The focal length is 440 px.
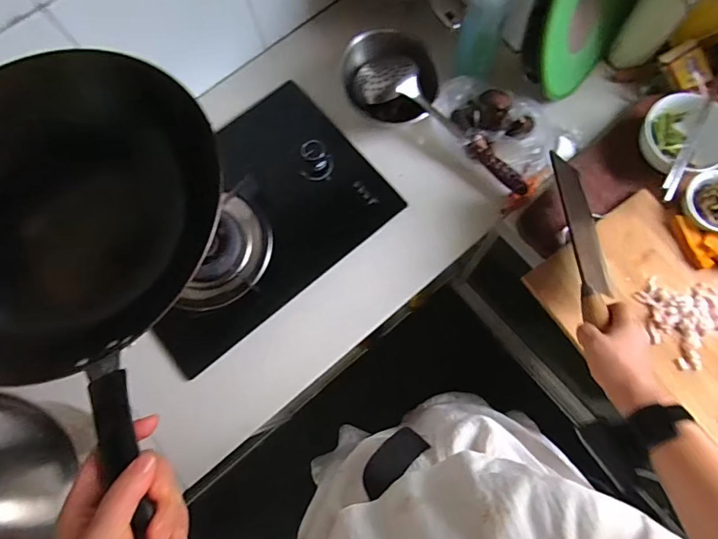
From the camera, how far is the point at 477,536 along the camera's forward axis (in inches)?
9.10

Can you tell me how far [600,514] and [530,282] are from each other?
0.449 m

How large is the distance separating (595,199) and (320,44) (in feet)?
1.787

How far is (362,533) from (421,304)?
3.730ft

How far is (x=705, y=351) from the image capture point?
0.598 m

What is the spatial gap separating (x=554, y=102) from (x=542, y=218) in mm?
216

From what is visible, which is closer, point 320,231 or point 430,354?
point 320,231

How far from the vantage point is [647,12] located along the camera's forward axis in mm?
678

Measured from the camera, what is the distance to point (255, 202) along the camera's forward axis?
731 millimetres

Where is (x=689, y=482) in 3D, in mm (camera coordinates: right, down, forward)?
(293, 188, 376)

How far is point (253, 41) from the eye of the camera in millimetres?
780

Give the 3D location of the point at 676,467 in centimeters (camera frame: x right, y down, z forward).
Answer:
(28.7, 17.8, 38.5)

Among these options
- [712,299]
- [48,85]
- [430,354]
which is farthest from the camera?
[430,354]

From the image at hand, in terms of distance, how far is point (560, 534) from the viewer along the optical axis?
22.0 centimetres

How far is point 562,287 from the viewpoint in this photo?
25.06 inches

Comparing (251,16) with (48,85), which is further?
(251,16)

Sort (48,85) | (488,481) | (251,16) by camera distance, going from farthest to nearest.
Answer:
(251,16) → (48,85) → (488,481)

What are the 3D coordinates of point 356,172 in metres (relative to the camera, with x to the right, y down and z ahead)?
(-0.001, -0.167, 0.766)

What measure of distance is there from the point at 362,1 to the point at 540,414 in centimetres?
116.7

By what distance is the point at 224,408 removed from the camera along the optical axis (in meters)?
0.695

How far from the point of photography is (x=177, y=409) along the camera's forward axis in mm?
657

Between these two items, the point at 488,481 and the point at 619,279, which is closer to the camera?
the point at 488,481

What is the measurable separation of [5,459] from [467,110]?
0.762 m
